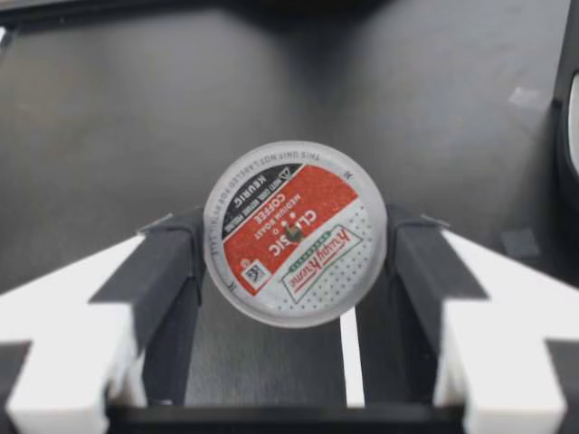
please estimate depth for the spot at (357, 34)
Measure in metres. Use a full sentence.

Measured from the camera, the spot at (357, 34) is 0.458 m away.

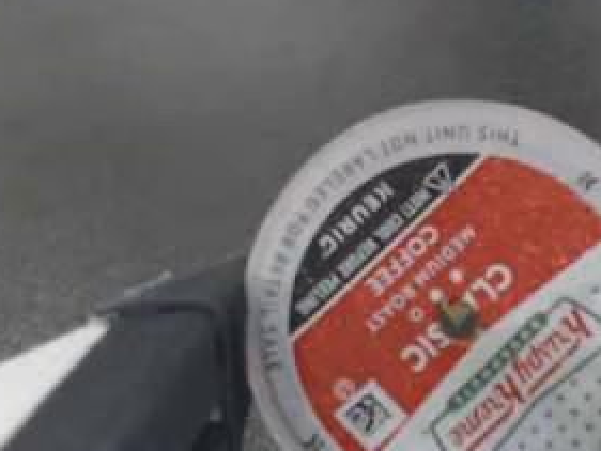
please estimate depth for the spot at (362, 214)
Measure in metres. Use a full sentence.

Measured from the camera, the spot at (362, 214) is 0.122 m away.

